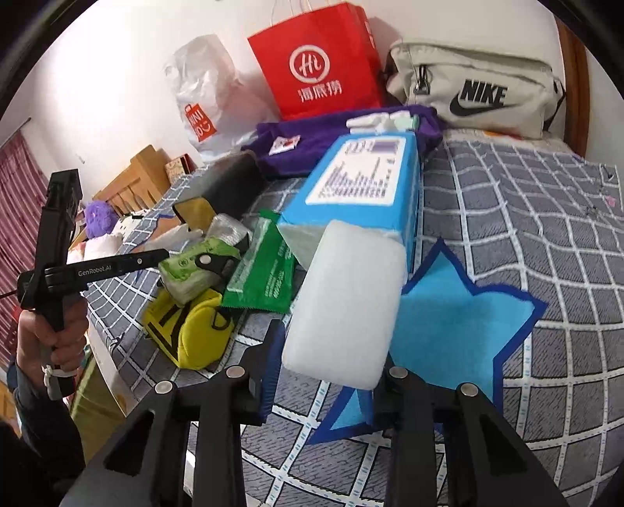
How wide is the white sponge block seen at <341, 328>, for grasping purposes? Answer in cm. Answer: 3.3 cm
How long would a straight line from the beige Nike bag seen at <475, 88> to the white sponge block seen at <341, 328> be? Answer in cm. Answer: 44.5 cm
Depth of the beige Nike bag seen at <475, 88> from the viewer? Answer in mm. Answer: 252 mm
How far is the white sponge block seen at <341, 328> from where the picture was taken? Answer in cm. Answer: 7.3 cm
